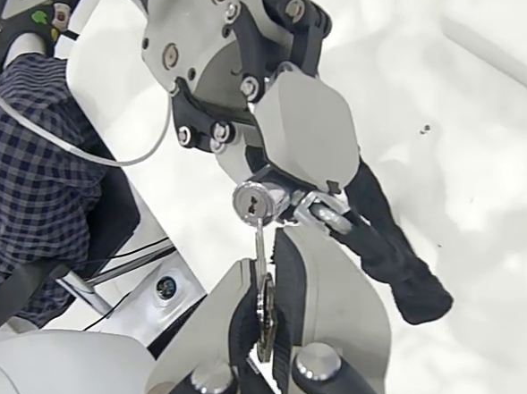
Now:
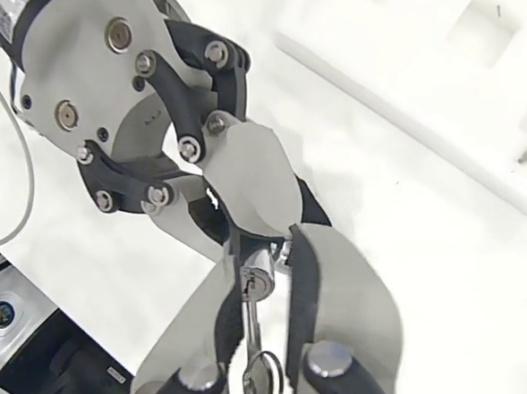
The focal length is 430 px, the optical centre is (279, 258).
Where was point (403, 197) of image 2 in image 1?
out of view
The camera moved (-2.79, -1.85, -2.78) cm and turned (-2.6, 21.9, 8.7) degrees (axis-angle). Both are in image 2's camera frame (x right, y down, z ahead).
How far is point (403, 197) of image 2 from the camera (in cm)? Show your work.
Match in image 1: out of view, so can't triangulate
Depth by eye ≈ 41.8 cm
